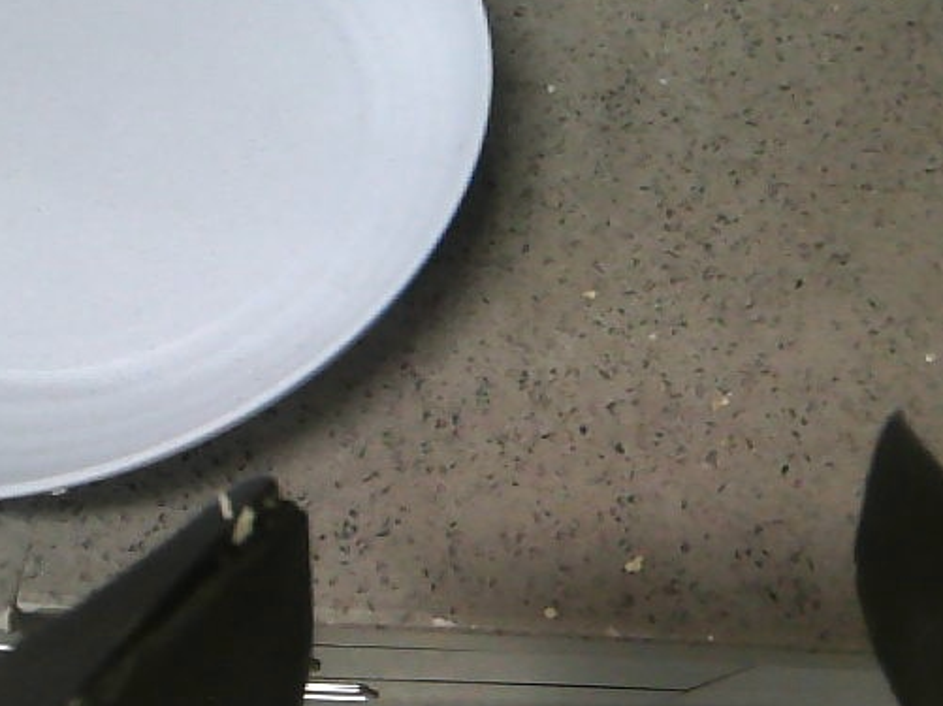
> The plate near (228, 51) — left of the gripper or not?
yep
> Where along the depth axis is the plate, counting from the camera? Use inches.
11.2 in
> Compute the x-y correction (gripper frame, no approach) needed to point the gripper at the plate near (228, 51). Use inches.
left: 4.1 in, up: 1.5 in
